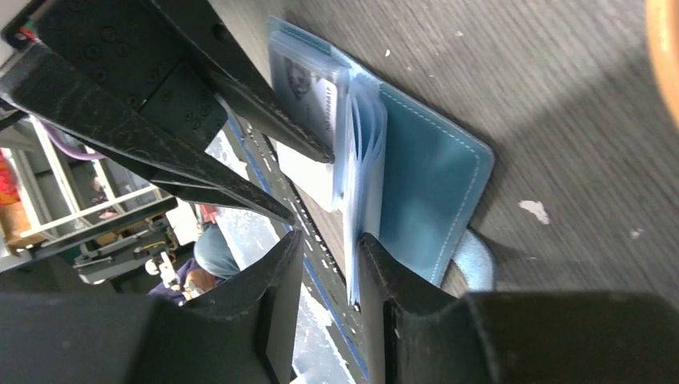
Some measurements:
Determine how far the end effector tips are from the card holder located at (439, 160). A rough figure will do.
The card holder located at (439, 160) is 6 cm away.
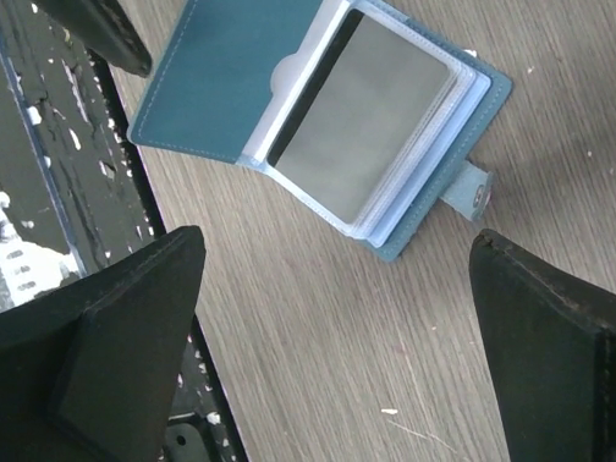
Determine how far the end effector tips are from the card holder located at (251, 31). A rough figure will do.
The card holder located at (251, 31) is 12 cm away.
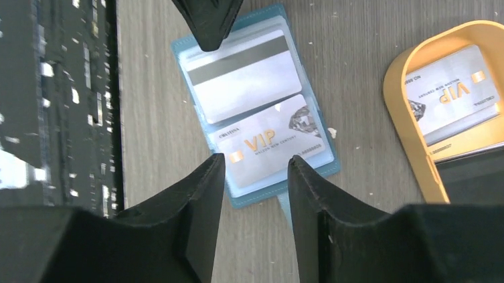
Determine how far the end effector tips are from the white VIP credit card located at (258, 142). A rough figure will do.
The white VIP credit card located at (258, 142) is 10 cm away.
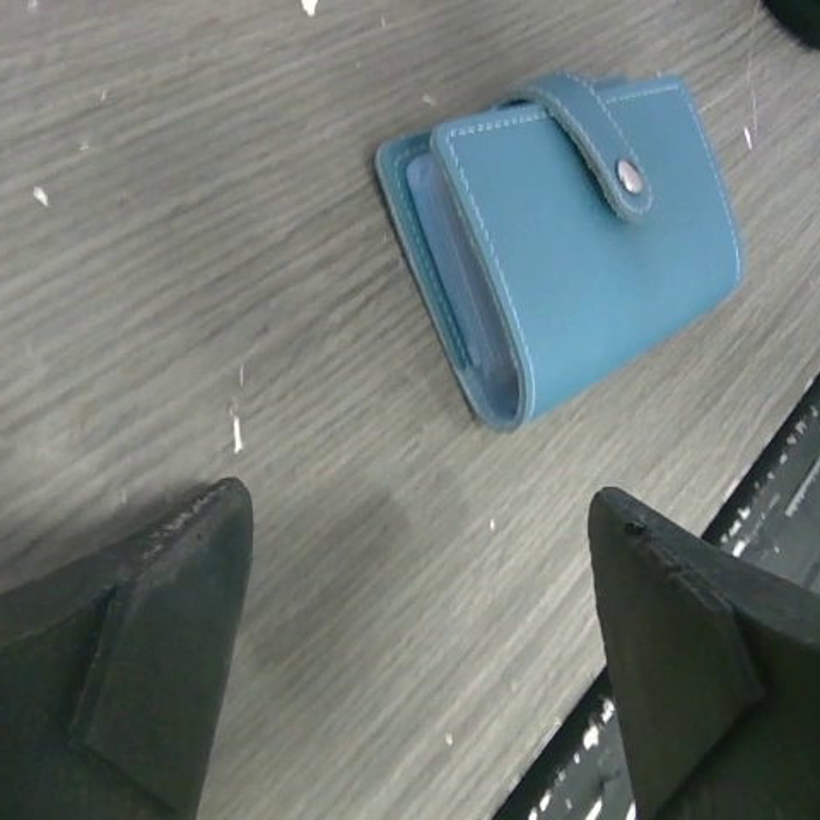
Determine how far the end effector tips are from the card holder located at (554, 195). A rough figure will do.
The card holder located at (554, 195) is 8 cm away.
